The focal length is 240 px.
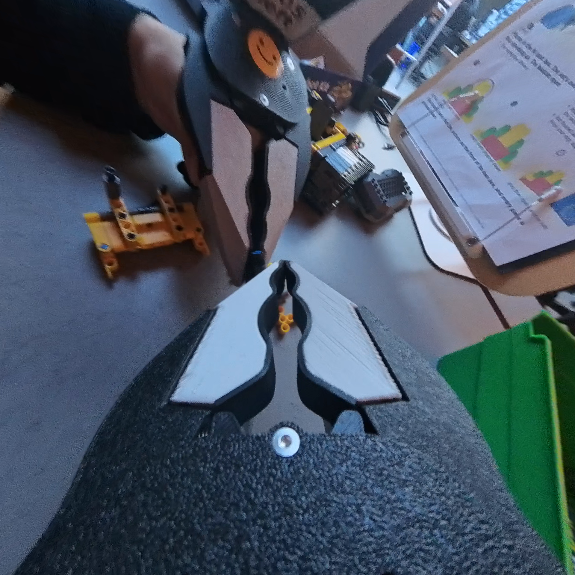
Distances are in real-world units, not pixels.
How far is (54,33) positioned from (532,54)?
48.3 cm

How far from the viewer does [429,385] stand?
2.67 inches

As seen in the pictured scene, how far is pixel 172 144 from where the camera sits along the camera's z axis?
25.5cm

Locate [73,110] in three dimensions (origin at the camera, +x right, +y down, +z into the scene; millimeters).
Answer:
(-197, -163, 223)

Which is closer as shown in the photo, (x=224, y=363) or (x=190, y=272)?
(x=224, y=363)

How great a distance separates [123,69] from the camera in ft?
0.571

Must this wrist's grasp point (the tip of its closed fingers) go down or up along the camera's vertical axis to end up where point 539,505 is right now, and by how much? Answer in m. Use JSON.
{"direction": "down", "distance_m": 0.119}

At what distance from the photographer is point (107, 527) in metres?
0.040

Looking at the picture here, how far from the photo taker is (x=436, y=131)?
13.33 inches

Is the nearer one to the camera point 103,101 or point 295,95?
point 295,95

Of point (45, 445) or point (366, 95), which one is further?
point (366, 95)

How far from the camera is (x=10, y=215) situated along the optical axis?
16.4cm

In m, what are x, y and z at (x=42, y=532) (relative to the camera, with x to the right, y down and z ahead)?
(-0.112, 0.112, 0.111)

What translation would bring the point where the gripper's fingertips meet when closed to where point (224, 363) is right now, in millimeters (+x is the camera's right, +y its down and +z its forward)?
(-19, 37, -79)

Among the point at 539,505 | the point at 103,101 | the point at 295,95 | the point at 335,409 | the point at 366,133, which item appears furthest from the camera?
the point at 366,133

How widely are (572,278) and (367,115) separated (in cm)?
49.7

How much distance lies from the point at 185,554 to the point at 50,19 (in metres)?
0.288

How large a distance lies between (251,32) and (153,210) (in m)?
0.129

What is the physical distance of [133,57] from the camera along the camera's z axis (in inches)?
6.57

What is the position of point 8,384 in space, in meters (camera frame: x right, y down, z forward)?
(-0.147, 0.051, 0.127)

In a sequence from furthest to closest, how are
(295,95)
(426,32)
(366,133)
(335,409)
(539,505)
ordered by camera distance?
(426,32), (366,133), (295,95), (539,505), (335,409)

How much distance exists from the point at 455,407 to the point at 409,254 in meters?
0.326

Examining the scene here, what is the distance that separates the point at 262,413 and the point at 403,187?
14.00 inches

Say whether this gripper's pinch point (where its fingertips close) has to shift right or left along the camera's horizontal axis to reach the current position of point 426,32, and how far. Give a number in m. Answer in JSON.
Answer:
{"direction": "right", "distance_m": 1.647}

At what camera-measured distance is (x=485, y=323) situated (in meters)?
0.347

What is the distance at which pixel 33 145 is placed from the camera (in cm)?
19.4

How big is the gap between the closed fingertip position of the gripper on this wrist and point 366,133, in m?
0.484
